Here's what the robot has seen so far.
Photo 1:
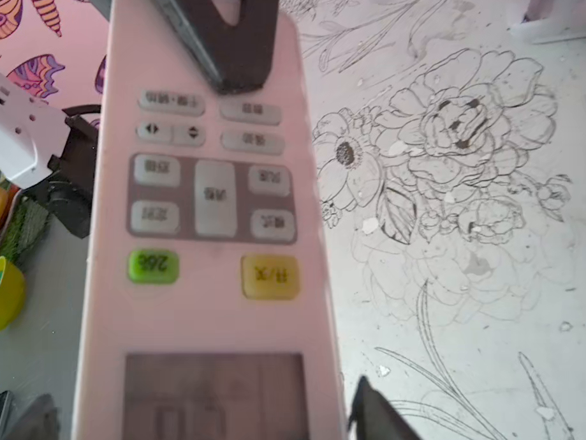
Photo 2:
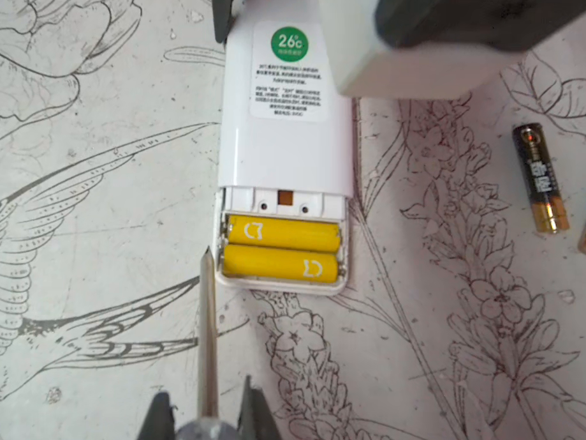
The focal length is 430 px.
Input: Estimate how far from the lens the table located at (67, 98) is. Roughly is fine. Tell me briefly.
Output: 17 centimeters.
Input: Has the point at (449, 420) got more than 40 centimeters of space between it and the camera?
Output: No
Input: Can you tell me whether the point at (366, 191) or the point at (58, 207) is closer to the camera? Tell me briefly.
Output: The point at (58, 207) is in front.
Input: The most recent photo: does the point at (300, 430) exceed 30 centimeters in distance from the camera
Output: No
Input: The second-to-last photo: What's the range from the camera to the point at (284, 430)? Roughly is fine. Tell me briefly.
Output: About 9 centimeters from the camera.
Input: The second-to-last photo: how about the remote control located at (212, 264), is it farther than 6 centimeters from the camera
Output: Yes
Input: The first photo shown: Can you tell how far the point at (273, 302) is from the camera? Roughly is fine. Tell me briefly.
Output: Looks like 9 centimeters.
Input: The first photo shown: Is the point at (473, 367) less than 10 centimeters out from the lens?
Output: No
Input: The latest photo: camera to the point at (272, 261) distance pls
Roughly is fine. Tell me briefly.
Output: Around 17 centimeters.
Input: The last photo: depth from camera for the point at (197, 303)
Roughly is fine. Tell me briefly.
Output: It's 17 centimeters away.
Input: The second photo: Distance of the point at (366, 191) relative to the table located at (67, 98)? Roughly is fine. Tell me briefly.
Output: They're about 14 centimeters apart.
